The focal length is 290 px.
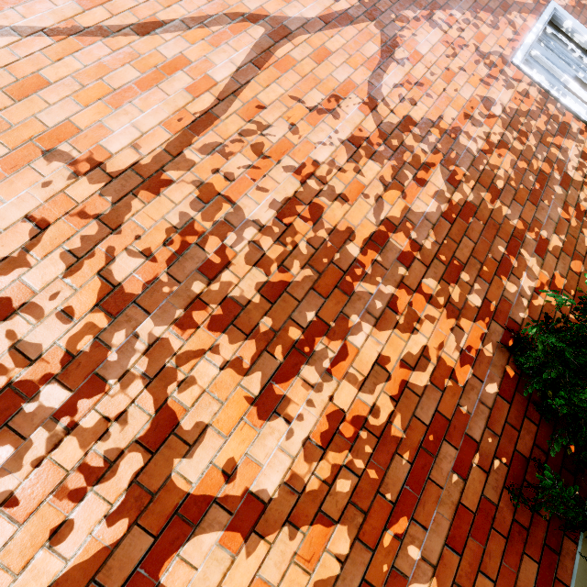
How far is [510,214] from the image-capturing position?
265cm

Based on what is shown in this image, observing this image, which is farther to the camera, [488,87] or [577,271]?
[488,87]

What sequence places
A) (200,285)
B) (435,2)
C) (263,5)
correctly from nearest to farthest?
(200,285), (263,5), (435,2)

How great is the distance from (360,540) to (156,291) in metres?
1.77

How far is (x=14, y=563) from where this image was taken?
1.23 m

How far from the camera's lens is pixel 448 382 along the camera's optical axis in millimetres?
1998

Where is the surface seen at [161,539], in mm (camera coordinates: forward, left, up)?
(1372, 615, -1151)

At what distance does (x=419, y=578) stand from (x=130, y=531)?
153 cm

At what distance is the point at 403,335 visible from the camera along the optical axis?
201 cm

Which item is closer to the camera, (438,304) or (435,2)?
(438,304)

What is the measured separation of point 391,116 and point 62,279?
110 inches

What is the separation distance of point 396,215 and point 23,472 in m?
2.67

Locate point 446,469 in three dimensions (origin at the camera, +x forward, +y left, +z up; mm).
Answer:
(1816, -945, -1087)

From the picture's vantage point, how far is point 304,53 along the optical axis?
2578mm

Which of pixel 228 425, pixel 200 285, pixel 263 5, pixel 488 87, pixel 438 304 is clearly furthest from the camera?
pixel 488 87

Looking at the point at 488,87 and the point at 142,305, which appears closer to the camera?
the point at 142,305

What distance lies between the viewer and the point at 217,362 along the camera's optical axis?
65.3 inches

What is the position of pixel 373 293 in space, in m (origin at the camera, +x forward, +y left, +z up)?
(2.05, -0.56, 0.00)

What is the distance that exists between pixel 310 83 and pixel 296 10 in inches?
34.9

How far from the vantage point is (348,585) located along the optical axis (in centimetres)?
151

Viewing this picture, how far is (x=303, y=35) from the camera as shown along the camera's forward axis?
8.68 ft

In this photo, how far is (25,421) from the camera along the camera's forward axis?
1.37 metres

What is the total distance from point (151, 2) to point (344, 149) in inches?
74.8
